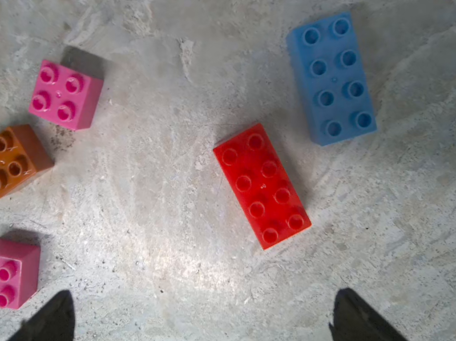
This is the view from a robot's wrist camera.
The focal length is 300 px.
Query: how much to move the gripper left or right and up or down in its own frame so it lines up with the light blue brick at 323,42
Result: Right by 65mm, up by 57mm
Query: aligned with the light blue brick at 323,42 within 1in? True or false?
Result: False
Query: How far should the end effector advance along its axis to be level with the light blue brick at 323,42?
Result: 102mm
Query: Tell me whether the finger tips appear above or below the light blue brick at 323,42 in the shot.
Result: Below
